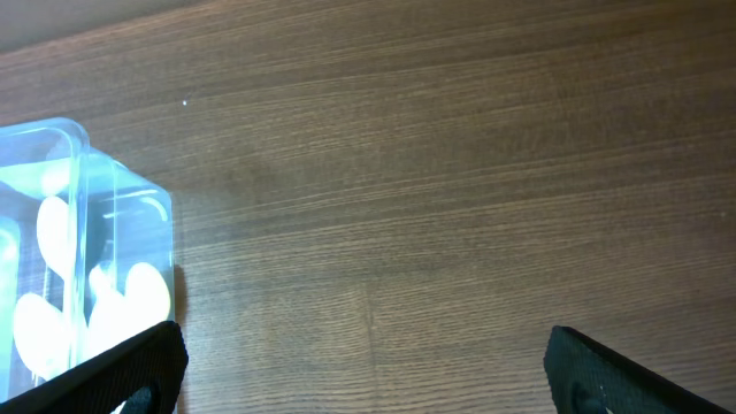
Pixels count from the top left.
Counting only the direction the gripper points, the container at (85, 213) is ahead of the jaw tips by 0.11 m.
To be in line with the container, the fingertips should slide 0.15 m to the left.
